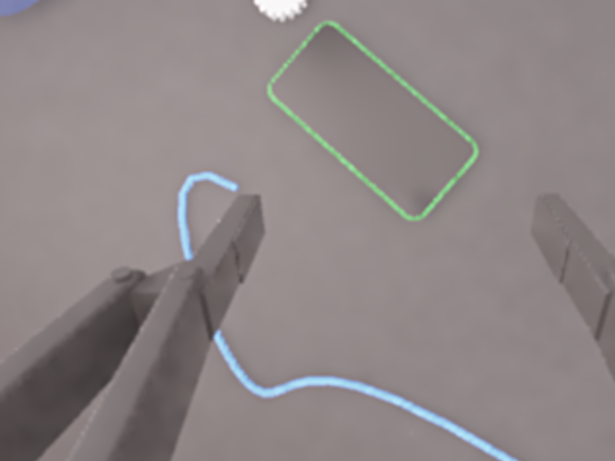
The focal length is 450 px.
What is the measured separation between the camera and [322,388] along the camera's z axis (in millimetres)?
350

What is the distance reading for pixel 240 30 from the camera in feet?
1.14

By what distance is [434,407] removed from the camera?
329 mm

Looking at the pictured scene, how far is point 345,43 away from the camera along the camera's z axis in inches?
12.55

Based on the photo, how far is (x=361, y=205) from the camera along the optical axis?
1.091ft

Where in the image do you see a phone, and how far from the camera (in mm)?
(372,121), 318 mm

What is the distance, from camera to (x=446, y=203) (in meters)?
0.32

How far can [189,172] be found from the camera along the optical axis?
36.5 cm

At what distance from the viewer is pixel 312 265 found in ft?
1.13
